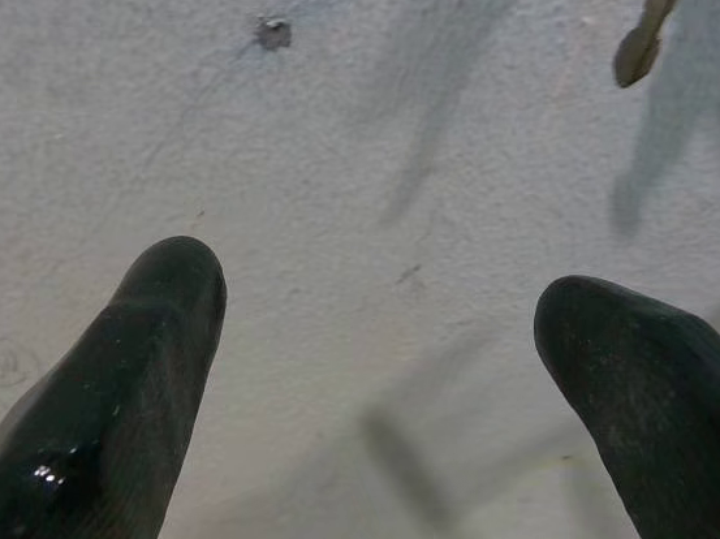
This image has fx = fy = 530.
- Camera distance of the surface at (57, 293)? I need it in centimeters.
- 15.2 cm
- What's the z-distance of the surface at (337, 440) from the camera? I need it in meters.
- 0.215 m
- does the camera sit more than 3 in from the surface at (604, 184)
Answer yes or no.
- yes
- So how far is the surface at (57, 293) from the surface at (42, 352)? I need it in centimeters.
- 2.8 cm
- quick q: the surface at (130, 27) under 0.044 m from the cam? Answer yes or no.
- no
